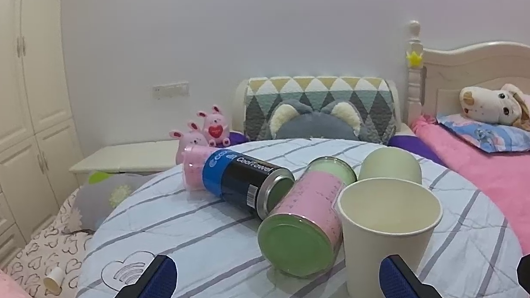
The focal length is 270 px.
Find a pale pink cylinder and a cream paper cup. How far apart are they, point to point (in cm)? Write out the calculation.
Pale pink cylinder: pixel (193, 169), depth ~ 35.0 cm
Cream paper cup: pixel (388, 240), depth ~ 13.9 cm
Offset across the image ~ 18.2 cm
Depth offset = 35.0 - 13.9 = 21.1 cm
Distance = sqrt(offset across the image**2 + depth offset**2) = sqrt(18.2**2 + 21.1**2) = 27.9 cm
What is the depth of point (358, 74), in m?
1.17
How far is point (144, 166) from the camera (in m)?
1.17
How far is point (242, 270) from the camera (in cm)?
23.3
